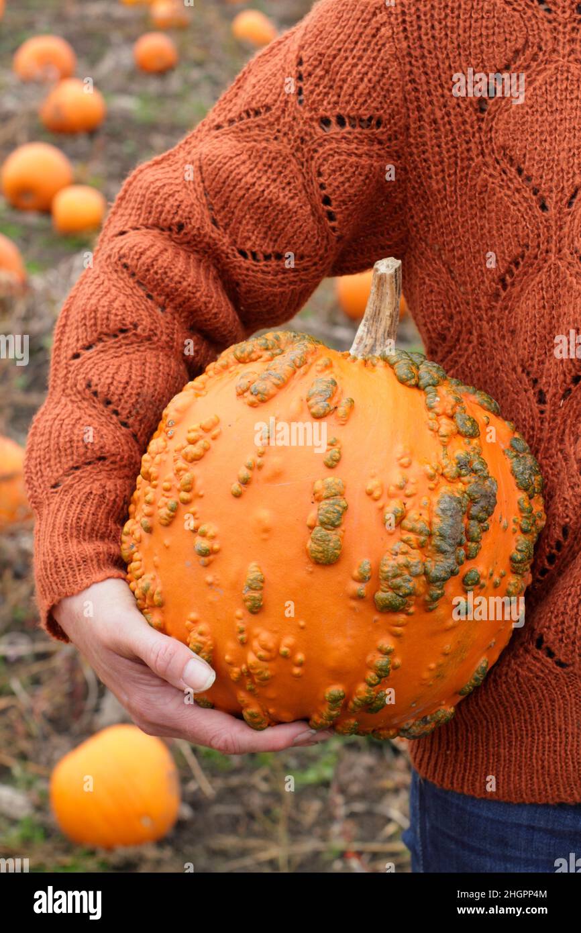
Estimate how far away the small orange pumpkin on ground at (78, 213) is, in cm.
562.5
